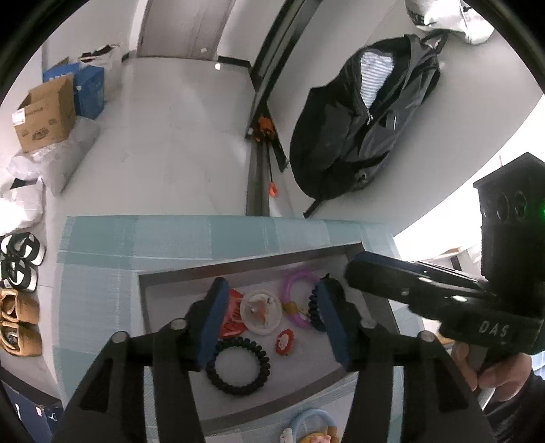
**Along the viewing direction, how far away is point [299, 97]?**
Approximately 79.6 cm.

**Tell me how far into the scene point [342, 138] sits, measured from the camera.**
Maybe 38.5 cm.

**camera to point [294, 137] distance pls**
Around 53.4 cm.

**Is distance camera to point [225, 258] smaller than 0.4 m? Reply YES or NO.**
YES

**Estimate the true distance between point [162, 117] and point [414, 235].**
They're about 119.0 cm apart.

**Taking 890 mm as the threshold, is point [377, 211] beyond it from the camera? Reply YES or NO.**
NO

